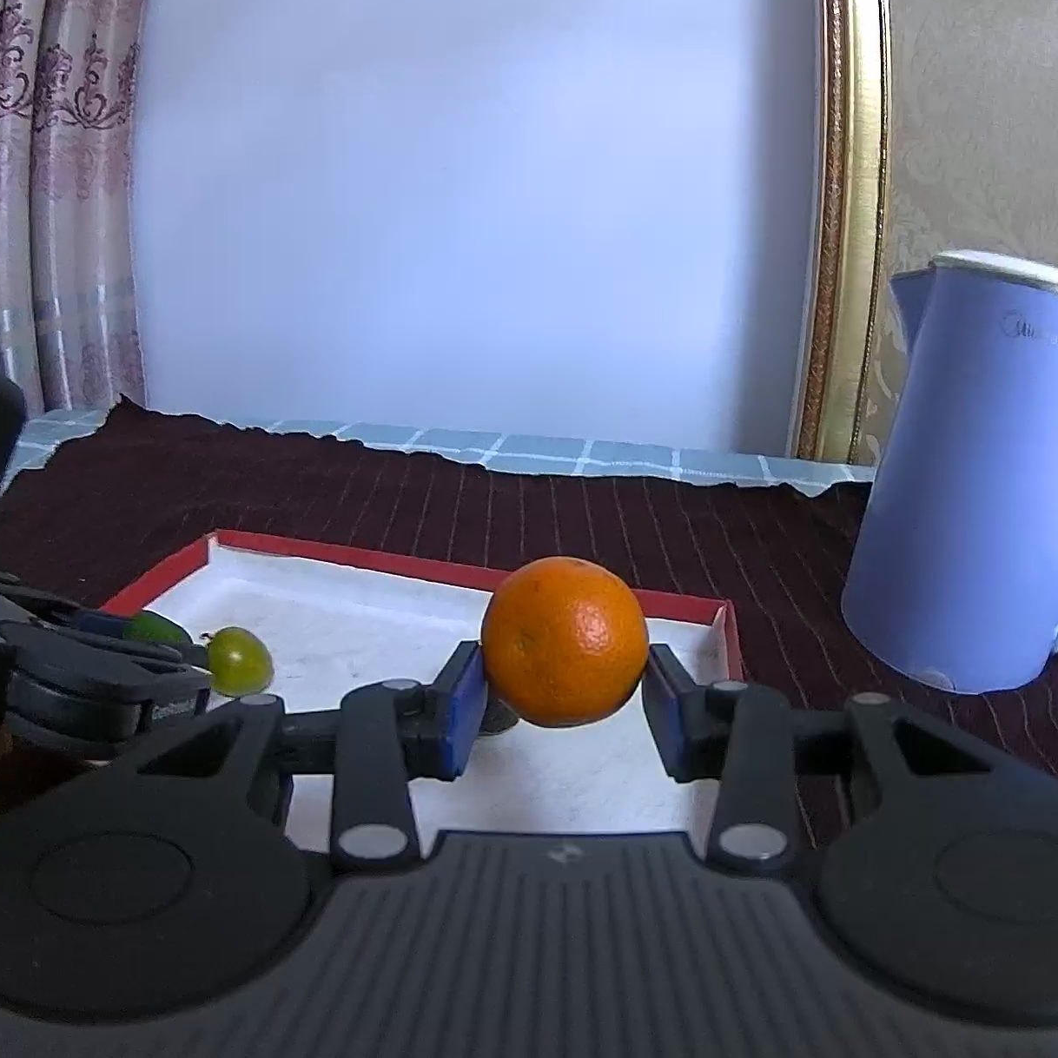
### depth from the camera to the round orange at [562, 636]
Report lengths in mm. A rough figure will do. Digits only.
126

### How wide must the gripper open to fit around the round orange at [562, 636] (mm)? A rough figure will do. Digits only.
35

